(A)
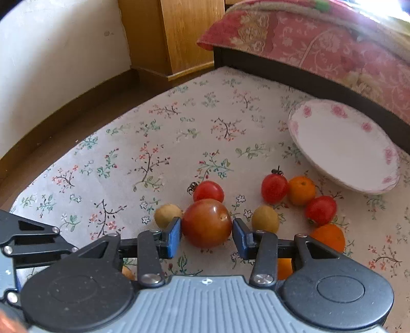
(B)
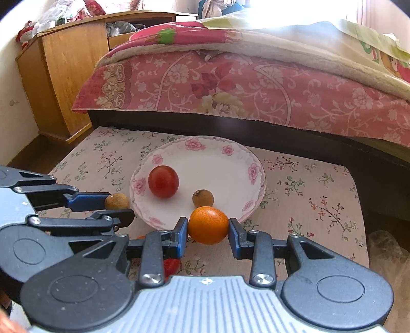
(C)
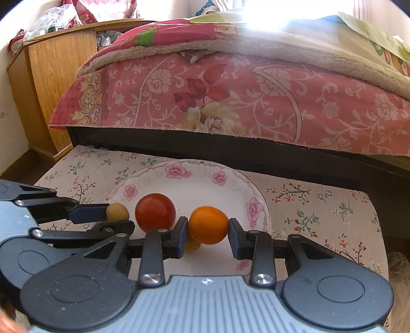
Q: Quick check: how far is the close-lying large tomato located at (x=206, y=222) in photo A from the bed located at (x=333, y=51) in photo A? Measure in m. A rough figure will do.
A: 0.36
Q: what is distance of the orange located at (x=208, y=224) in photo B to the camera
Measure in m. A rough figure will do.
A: 0.13
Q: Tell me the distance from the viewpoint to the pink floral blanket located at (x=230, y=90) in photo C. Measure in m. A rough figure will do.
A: 0.22
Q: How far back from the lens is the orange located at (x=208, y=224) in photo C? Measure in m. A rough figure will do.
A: 0.13
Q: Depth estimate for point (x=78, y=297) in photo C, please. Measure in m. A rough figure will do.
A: 0.04
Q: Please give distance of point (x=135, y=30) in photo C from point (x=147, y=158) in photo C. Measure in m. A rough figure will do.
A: 0.25
